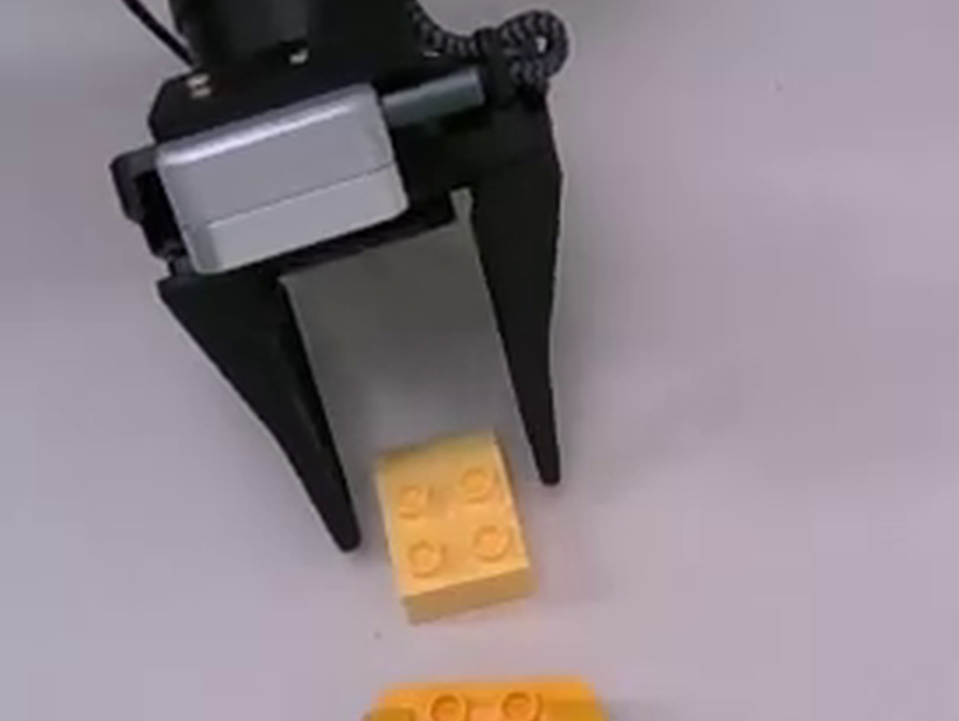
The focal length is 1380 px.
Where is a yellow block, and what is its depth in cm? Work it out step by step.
Position in the image: (449, 502)
Edge pixels: (430, 446), (472, 605)
Apparent size = sqrt((472 - 430)**2 + (605 - 446)**2) = 164 px
Real size ~ 4.1 cm
Distance from the camera = focal length * real size / apparent size = 1380 * 4.1 / 164 = 34.5 cm
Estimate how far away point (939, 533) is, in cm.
33.6
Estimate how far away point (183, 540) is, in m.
0.36
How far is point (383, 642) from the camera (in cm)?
33.9
